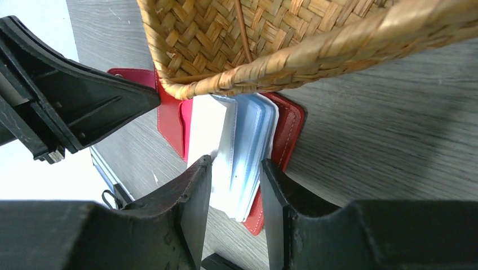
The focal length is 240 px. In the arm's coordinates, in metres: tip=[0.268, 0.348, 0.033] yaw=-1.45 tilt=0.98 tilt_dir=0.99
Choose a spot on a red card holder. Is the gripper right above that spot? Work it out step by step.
Red card holder: at (291, 111)
Where the gripper would land: (244, 160)
Error right in the image ≈ 0.026 m
Error up in the image ≈ 0.035 m
Image right, in the arm's axes = (cos(yaw), sin(yaw)) = (cos(-1.45), sin(-1.45)) = (0.121, -0.993)
Image up, in the arm's axes = (-sin(yaw), cos(yaw)) = (0.993, 0.121)
Move = error right × image right + error up × image up = 0.026 × (0.121, -0.993) + 0.035 × (0.993, 0.121) = (0.038, -0.022) m
New position = tip + move = (0.268, 0.348) + (0.038, -0.022) = (0.306, 0.326) m
Distance to move = √(0.038² + (-0.022)²) = 0.044 m
Lined up (within 0.02 m)? 0.044 ≥ 0.02, so no
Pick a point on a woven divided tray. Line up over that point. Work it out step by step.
Woven divided tray: at (233, 47)
Where the gripper would land: (244, 160)
Error right in the image ≈ -0.008 m
Error up in the image ≈ 0.067 m
Image right, in the arm's axes = (cos(yaw), sin(yaw)) = (cos(-1.45), sin(-1.45)) = (0.121, -0.993)
Image up, in the arm's axes = (-sin(yaw), cos(yaw)) = (0.993, 0.121)
Move = error right × image right + error up × image up = -0.008 × (0.121, -0.993) + 0.067 × (0.993, 0.121) = (0.066, 0.016) m
New position = tip + move = (0.268, 0.348) + (0.066, 0.016) = (0.334, 0.364) m
Distance to move = √(0.066² + 0.016²) = 0.068 m
Lined up already (within 0.02 m)? 0.068 ≥ 0.02, so no
